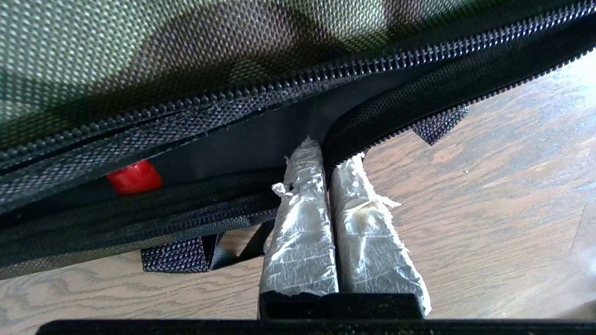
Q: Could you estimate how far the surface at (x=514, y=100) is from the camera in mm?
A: 301
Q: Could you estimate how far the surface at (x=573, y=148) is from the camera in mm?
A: 368
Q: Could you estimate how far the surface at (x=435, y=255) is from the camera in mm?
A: 412
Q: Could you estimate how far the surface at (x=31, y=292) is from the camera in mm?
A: 273
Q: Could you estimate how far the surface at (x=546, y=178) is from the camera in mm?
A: 387
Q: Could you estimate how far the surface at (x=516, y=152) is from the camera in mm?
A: 344
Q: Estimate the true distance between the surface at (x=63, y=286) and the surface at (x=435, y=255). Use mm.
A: 433
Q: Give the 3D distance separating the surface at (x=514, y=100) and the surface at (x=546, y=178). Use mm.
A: 159
